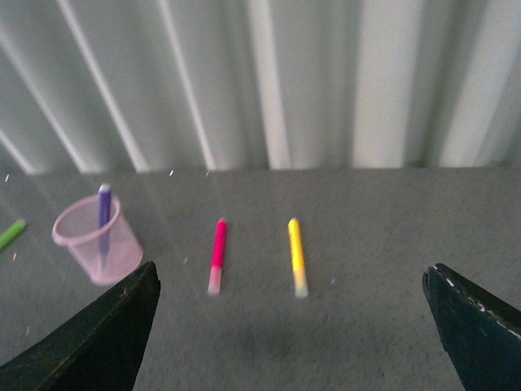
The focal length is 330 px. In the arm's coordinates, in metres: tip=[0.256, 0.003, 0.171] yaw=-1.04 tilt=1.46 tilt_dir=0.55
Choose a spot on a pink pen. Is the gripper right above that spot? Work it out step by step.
Pink pen: pixel (217, 261)
Going straight down, the gripper lands: below the image
Gap right in the image ≈ -0.110 m
Gap up in the image ≈ 0.255 m
Image right, in the arm's axes = (cos(yaw), sin(yaw)) = (cos(-1.04), sin(-1.04)) = (0.506, -0.862)
Image up, in the arm's axes = (-sin(yaw), cos(yaw)) = (0.862, 0.506)
Move = gap right × image right + gap up × image up = -0.110 × (0.506, -0.862) + 0.255 × (0.862, 0.506) = (0.164, 0.224) m
Goal = tip + move = (0.256, 0.003) + (0.164, 0.224) = (0.420, 0.227) m
Distance to move = √(0.164² + 0.224²) = 0.278 m
Lined up (within 0.02 m)? 0.278 ≥ 0.02, so no
